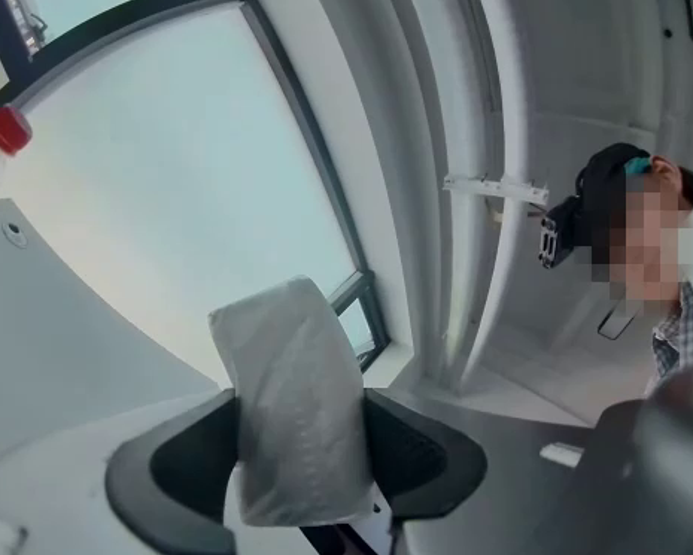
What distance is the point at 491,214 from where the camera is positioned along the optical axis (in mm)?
958

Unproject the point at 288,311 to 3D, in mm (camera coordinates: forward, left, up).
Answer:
(102, 27, -16)

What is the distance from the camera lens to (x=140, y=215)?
54.7 centimetres

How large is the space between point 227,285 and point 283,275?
0.963 ft

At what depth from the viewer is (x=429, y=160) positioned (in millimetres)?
913

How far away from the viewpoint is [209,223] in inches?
29.05

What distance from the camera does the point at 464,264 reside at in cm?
115.4

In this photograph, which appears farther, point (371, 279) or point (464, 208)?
point (371, 279)

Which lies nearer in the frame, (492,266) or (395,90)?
(395,90)

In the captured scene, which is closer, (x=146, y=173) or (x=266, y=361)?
(x=266, y=361)

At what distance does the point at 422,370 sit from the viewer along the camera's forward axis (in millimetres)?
2489

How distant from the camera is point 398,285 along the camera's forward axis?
1342 millimetres

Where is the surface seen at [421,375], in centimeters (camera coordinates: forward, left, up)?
(254.4, -91.0, -114.1)

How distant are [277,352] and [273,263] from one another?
0.981m

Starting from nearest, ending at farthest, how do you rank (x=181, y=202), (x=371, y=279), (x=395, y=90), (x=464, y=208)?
(x=181, y=202), (x=395, y=90), (x=464, y=208), (x=371, y=279)

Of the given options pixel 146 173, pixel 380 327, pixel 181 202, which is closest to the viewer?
pixel 146 173

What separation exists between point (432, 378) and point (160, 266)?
2838mm

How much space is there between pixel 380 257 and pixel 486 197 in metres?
0.601

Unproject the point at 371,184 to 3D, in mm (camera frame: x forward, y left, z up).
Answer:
(924, -114, 392)

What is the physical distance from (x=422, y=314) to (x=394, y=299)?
0.336 m

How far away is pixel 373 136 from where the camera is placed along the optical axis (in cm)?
75.0

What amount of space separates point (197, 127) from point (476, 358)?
2252 mm

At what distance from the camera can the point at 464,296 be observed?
130.1 centimetres
